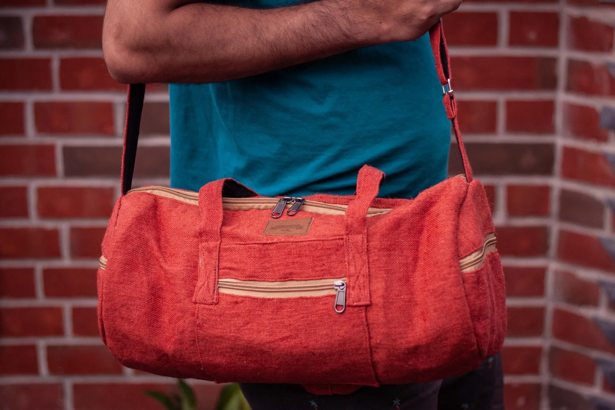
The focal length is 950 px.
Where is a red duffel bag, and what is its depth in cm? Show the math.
Location: (301, 278)
Edge pixels: (98, 278), (504, 281)
Apparent size = √((504 - 98)² + (281 - 278)²) = 406 px
Real size ≈ 45.7 cm
Distance from the camera = focal length · real size / apparent size = 950 · 45.7 / 406 = 106.9 cm
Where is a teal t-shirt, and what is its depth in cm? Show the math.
Location: (316, 126)
Edge pixels: (171, 141), (444, 113)
Apparent size = √((444 - 171)² + (141 - 113)²) = 274 px
Real size ≈ 33.2 cm
Distance from the camera = focal length · real size / apparent size = 950 · 33.2 / 274 = 115.1 cm
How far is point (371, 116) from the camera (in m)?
1.133
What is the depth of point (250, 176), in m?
1.197
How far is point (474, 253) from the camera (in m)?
1.042
